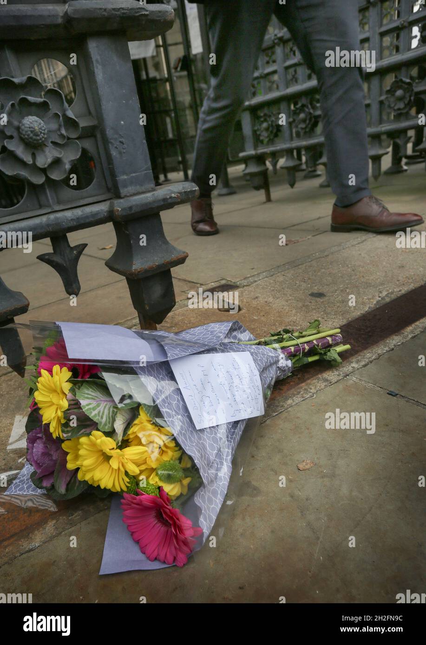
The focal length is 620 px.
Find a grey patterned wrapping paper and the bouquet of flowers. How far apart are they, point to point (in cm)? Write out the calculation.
Grey patterned wrapping paper: at (182, 426), depth ~ 74.6 cm
Bouquet of flowers: at (149, 424), depth ~ 73.5 cm
Offset across the image ~ 3.9 cm
Depth offset = 74.6 - 73.5 = 1.1 cm
Straight-line distance = sqrt(offset across the image**2 + depth offset**2) = sqrt(3.9**2 + 1.1**2) = 4.1 cm
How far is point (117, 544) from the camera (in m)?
0.70
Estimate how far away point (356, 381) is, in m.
0.93
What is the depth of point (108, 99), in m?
0.92
